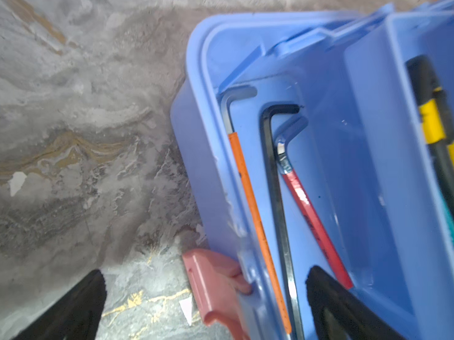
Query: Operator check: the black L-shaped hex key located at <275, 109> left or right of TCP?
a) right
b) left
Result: a)
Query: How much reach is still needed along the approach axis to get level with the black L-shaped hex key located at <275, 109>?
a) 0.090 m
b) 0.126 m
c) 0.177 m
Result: b)
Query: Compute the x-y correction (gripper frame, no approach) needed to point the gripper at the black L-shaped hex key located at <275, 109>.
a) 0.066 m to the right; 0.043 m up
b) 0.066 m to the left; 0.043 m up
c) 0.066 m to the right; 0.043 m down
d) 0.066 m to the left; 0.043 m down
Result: a)
